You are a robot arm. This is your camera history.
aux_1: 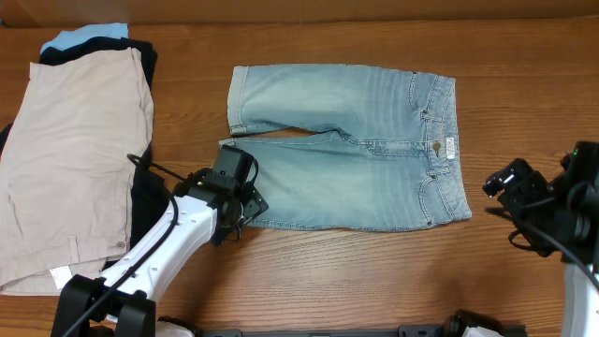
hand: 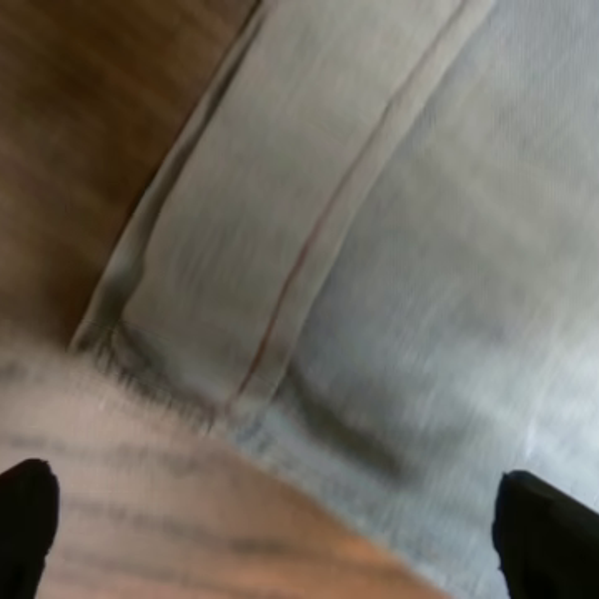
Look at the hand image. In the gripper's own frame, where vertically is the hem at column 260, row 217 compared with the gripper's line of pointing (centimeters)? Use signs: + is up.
+3.8
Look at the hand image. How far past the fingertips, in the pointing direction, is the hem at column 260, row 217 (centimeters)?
3.9
